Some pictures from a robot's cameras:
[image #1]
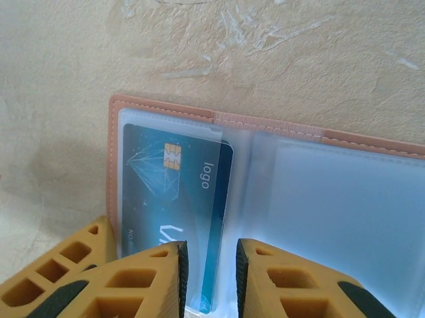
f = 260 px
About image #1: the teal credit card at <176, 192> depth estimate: 11.8 cm
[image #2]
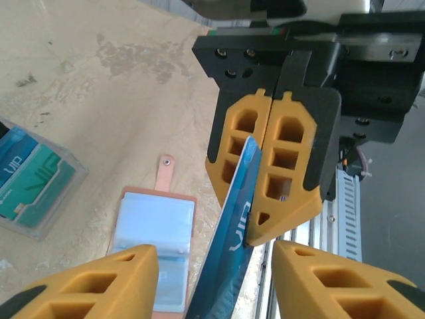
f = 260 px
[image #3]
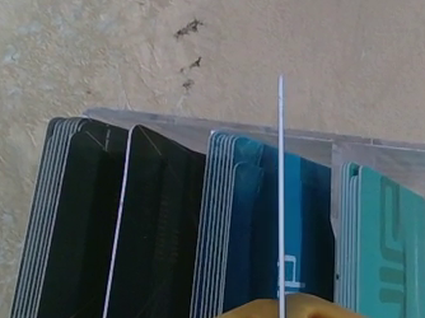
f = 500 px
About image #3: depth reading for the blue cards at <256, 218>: 12.7 cm
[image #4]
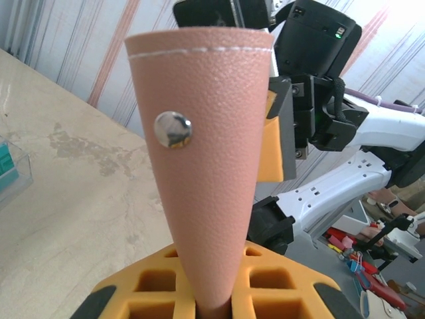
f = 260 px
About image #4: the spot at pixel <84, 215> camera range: 40.8 cm
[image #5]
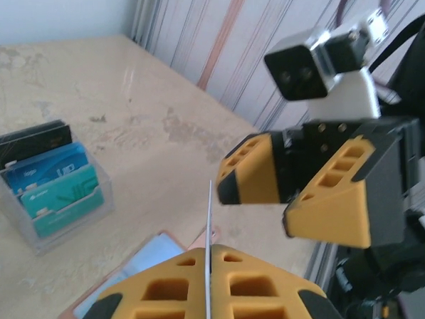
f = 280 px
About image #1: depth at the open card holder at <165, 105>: 12.1 cm
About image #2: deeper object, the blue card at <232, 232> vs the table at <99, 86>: The table
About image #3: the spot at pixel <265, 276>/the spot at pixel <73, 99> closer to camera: The spot at pixel <265, 276>
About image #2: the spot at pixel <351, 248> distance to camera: 39.9 cm
